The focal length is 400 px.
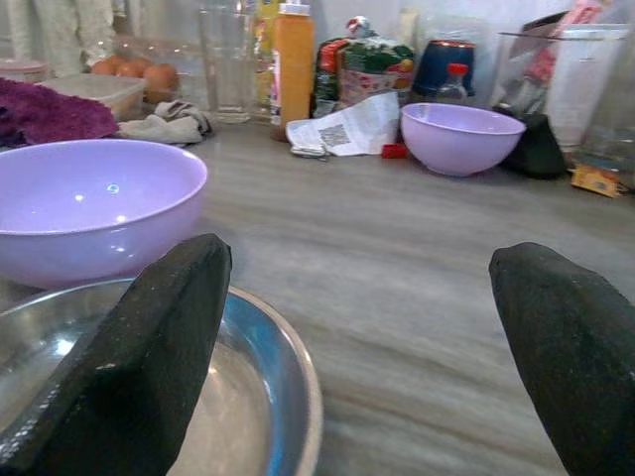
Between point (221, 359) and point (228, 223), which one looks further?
point (228, 223)

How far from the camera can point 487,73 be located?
1.759 ft

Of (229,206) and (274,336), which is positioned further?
(229,206)

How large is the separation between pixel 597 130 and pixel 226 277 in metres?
0.557

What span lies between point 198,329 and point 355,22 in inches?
20.77

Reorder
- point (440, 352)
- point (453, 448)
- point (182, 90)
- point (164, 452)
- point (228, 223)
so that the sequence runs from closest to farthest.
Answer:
point (164, 452), point (453, 448), point (440, 352), point (228, 223), point (182, 90)

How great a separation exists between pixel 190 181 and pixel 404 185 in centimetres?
24.0

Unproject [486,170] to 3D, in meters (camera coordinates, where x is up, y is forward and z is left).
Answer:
(0.078, 0.489, -0.205)

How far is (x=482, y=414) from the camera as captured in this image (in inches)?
7.26

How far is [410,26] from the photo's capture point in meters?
0.553

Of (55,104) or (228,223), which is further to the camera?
(55,104)

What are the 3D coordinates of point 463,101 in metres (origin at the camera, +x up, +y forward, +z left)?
(0.174, 0.528, -0.192)

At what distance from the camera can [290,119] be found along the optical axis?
524mm

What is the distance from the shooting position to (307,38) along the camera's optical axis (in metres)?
0.487

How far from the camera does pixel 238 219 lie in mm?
340

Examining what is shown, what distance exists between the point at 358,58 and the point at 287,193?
219mm

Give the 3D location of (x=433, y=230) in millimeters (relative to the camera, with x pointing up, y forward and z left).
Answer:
(3, 345, -99)

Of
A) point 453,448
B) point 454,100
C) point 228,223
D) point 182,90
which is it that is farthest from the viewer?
point 182,90

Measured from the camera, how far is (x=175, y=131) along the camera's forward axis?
48.9cm

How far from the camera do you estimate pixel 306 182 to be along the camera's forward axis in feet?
1.384

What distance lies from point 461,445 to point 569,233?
0.265 m

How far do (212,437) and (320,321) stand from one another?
0.297 feet

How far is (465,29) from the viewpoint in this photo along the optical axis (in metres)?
0.532
